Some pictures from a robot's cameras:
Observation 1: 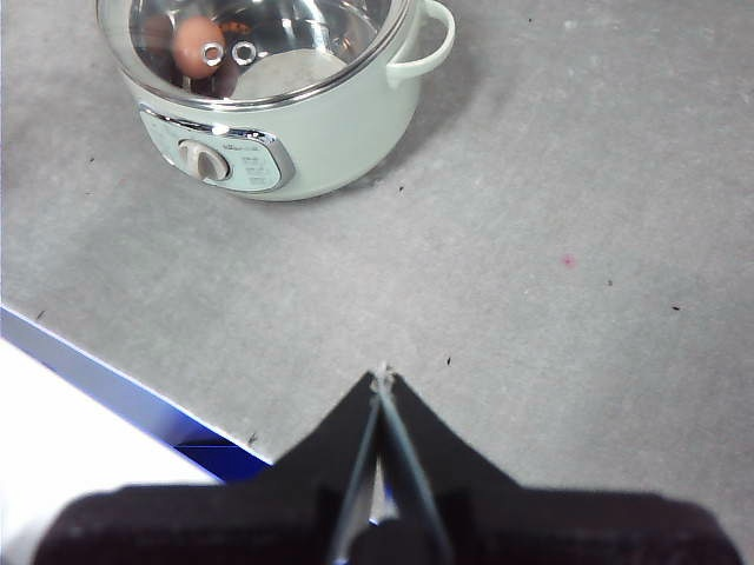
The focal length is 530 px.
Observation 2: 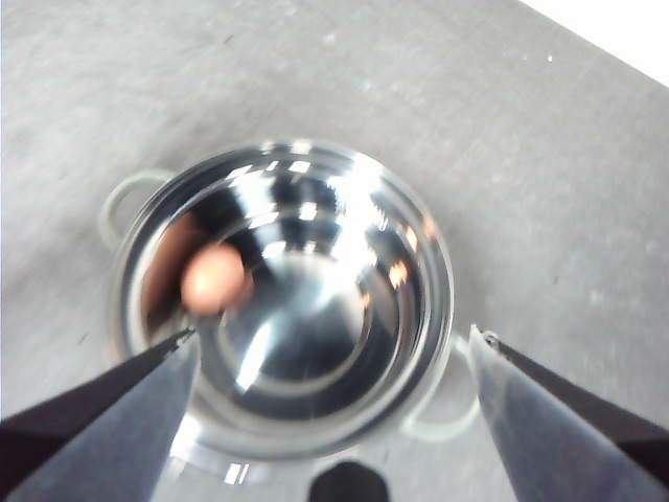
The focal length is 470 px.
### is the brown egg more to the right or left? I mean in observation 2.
left

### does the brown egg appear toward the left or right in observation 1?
left

